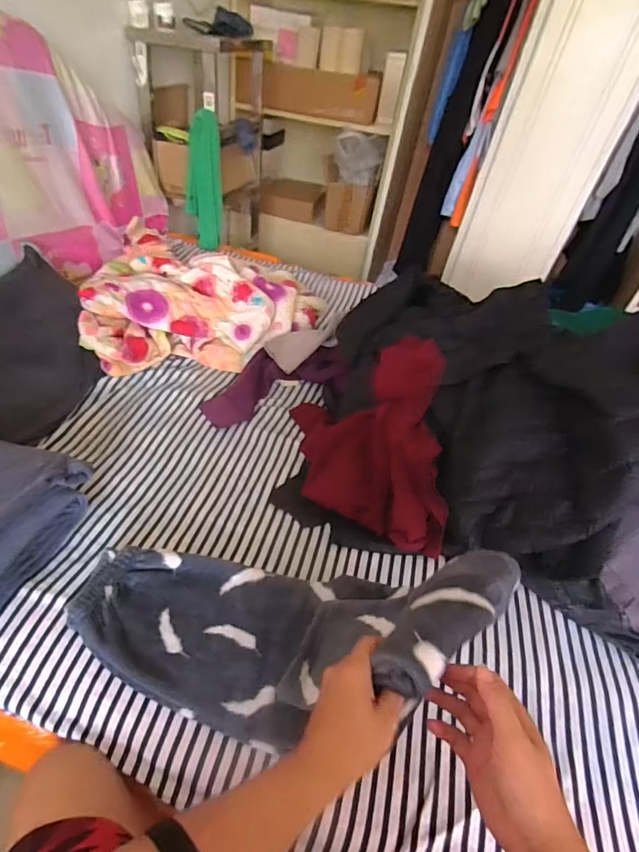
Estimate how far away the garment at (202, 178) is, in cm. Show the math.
Edges: (203, 107), (203, 249)
Real size: about 46.7 cm
Size in pixels = 249 - 107 = 142 px
Focal length: about 450 px
Distance = focal length * real size / size in pixels = 450 * 46.7 / 142 = 148.0 cm
